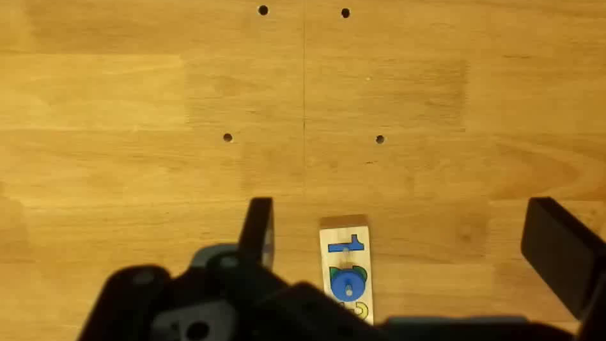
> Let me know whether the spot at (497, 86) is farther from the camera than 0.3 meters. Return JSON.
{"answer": true}
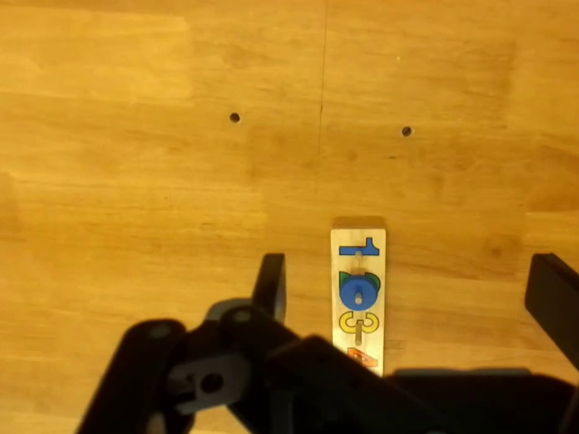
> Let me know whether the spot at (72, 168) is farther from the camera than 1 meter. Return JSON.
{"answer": false}
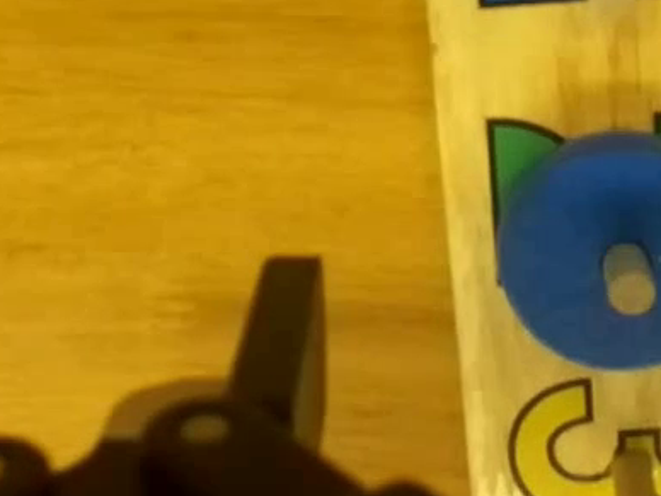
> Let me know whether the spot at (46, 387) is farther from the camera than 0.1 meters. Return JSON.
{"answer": true}
